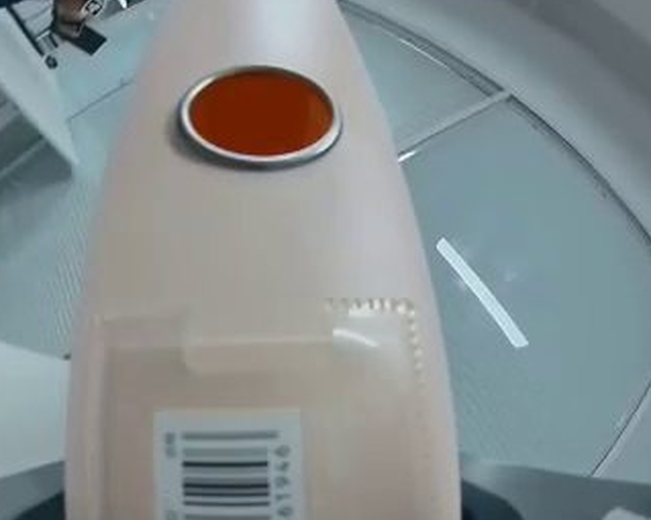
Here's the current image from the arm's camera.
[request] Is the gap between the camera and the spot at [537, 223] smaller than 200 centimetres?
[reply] Yes.
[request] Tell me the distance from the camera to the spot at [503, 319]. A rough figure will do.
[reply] It's roughly 78 centimetres from the lens.
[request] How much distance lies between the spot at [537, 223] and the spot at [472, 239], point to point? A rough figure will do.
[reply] Estimated: 27 centimetres.
